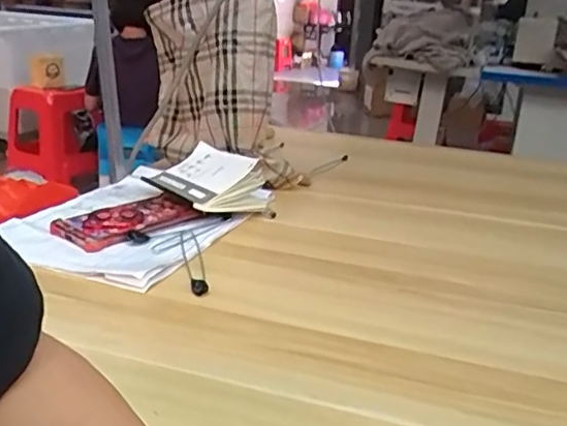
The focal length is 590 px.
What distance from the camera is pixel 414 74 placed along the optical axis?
8.357 ft

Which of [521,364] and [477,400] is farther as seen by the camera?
[521,364]

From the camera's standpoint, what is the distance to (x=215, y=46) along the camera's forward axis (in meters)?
0.746

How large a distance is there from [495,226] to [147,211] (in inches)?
16.58

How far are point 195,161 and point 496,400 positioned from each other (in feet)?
1.563

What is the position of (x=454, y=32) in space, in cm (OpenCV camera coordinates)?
(73.7, -77.4, 254.6)

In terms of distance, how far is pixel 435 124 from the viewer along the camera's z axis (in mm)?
2781

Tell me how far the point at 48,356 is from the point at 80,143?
2.646 metres

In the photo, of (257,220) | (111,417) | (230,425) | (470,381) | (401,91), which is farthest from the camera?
(401,91)

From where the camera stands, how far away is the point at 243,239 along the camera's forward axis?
652mm

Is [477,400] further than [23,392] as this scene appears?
Yes

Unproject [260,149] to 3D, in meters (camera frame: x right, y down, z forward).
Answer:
(-0.029, -0.082, 0.765)

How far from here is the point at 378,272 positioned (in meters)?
0.593

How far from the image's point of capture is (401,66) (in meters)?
2.512

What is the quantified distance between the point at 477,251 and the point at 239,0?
41.6 centimetres

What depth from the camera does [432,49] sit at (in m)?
2.388

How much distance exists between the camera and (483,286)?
561 mm

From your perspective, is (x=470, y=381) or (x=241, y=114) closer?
(x=470, y=381)

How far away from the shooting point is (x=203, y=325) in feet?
1.561

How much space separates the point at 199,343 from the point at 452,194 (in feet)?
1.704

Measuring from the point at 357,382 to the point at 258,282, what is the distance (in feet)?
0.550

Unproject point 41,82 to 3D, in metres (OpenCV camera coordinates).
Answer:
(-1.055, -0.570, 2.585)

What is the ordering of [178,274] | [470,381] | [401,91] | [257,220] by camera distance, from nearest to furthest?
[470,381] → [178,274] → [257,220] → [401,91]
